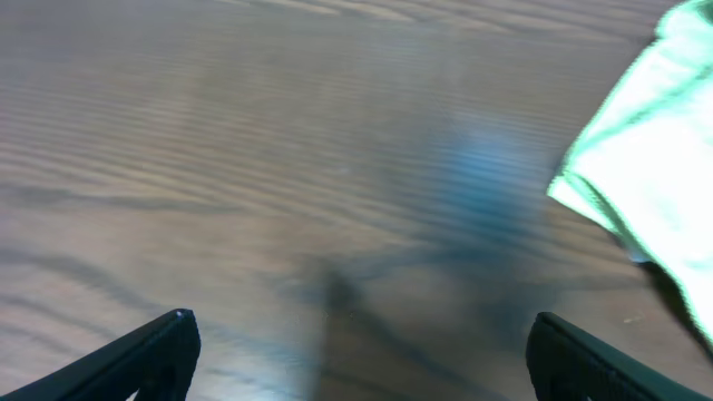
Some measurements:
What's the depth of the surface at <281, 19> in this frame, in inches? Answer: Somewhere near 11.5 in.
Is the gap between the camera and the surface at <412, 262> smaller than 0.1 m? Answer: nope
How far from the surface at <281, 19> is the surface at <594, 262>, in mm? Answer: I'd say 282 mm.
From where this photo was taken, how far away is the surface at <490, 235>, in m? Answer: The camera is 0.206 m from the surface at <490, 235>.
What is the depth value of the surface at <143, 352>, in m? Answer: It's 0.074 m away.
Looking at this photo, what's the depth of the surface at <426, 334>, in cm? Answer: 18.6 cm from the camera.
